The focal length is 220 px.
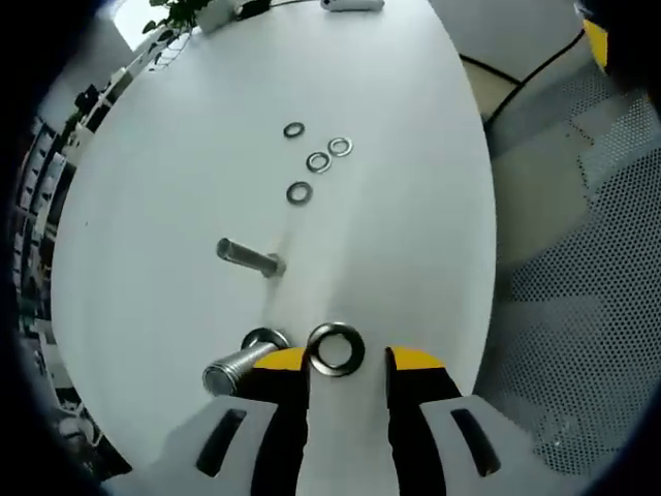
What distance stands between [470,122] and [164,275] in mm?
327

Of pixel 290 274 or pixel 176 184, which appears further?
pixel 176 184

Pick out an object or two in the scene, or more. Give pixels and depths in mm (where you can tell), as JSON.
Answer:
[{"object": "steel washer", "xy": [337, 348], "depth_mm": 132}, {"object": "white table", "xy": [392, 207], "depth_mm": 149}, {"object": "loose bolt", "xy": [248, 256], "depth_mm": 99}, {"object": "plant", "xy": [181, 10]}, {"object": "mesh chair", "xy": [589, 310]}, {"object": "threaded stud", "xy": [240, 365], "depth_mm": 80}]

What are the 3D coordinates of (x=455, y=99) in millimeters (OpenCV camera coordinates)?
(122, -165, 171)

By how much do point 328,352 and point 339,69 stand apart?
0.28m

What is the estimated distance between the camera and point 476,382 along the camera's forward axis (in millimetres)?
121

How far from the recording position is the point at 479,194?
0.484ft

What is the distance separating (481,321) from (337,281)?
0.11 meters

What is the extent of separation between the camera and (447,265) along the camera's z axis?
139 mm

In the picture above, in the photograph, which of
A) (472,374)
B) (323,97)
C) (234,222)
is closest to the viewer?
(472,374)

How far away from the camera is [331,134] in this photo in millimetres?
166

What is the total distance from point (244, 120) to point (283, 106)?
0.04m

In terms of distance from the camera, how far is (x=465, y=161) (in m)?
0.15

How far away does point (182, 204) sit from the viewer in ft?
0.54

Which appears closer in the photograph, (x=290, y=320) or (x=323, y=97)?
(x=290, y=320)

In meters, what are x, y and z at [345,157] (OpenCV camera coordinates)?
(0.002, -0.074, 0.160)

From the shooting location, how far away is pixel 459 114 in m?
0.17

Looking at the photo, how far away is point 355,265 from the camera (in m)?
0.14
